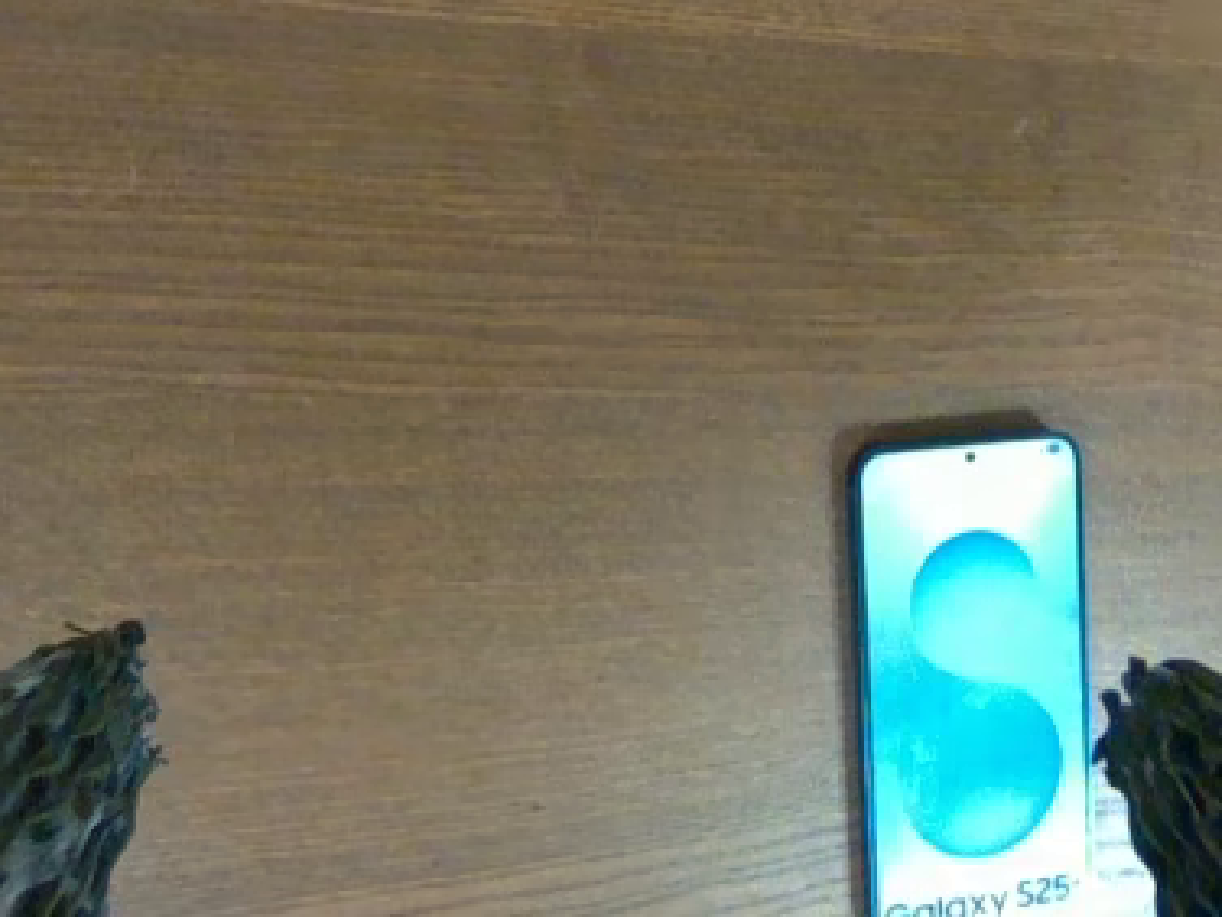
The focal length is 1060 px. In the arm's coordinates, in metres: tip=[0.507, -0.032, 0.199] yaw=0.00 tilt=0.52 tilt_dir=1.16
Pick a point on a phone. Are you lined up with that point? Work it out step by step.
Phone: pixel (976, 684)
Spot straight below the gripper: (483, 464)
Gap right in the picture ≈ 0.151 m
Gap up in the picture ≈ -0.069 m
Picture right, in the arm's axes = (cos(yaw), sin(yaw)) = (cos(0.00), sin(0.00)) = (1.000, 0.000)
Picture up, in the arm's axes = (-sin(yaw), cos(yaw)) = (0.000, 1.000)
Move = gap right * picture right + gap up * picture up = 0.151 * (1.000, 0.000) + (-0.069) * (0.000, 1.000) = (0.151, -0.069) m
Goal = tip + move = (0.507, -0.032) + (0.151, -0.069) = (0.658, -0.101) m
Length of the move = sqrt(0.151^2 + (-0.069)^2) = 0.166 m
Lined up (within 0.02 m)? 0.166 >= 0.02, so no
